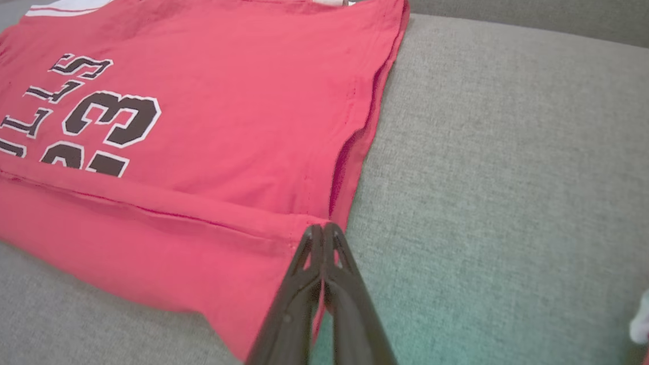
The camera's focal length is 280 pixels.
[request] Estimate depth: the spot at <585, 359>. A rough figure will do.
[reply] 4 in, roughly.
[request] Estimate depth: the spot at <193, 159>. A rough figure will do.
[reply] 7 in, roughly.
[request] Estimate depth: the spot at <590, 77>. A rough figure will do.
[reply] 7 in, roughly.
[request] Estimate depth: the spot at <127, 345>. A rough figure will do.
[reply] 5 in, roughly.
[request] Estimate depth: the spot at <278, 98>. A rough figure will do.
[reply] 7 in, roughly.
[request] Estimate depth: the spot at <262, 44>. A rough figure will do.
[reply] 9 in, roughly.
